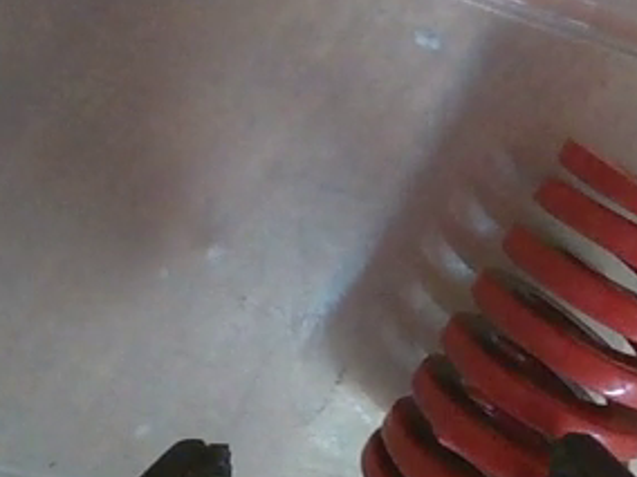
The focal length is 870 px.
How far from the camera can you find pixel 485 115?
0.117 meters

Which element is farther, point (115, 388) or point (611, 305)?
point (115, 388)

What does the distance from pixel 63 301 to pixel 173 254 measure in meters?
0.016

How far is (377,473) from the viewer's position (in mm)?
114

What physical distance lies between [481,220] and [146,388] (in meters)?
0.054

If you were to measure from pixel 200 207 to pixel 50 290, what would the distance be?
0.078ft

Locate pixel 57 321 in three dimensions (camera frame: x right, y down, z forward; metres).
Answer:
(-0.036, 0.011, 0.124)

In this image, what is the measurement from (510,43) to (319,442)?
0.217ft

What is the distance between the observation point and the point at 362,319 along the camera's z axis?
0.419 feet

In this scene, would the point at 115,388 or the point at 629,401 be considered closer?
the point at 629,401

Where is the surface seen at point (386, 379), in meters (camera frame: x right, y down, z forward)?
(0.010, 0.021, 0.132)

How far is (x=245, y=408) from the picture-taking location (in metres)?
0.132

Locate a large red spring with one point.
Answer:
(573,363)

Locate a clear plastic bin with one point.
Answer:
(124,95)

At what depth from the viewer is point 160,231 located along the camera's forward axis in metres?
0.120

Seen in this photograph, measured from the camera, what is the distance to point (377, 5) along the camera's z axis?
11.0 cm

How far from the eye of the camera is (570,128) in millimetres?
118

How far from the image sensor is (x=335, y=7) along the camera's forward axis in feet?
0.360
